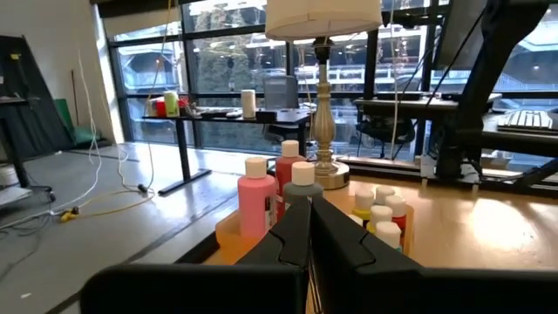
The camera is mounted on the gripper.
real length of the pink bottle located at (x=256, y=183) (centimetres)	10.5
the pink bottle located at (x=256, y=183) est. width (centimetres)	4.6
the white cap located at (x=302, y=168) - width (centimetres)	2.6
